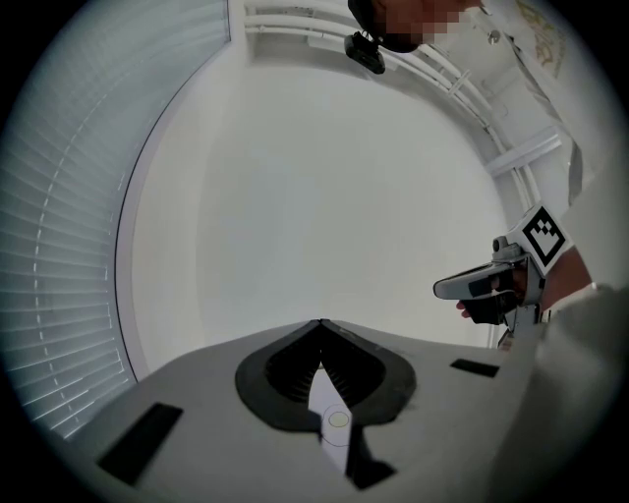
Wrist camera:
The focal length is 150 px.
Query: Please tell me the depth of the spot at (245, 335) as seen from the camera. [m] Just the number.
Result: 0.434
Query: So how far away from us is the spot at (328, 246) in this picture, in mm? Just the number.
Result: 525
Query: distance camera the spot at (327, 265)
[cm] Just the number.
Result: 51.5
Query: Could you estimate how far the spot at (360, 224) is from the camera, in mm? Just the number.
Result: 558
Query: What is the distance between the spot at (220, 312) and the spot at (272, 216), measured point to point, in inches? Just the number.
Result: 14.9
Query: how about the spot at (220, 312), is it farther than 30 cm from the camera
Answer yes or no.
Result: Yes.
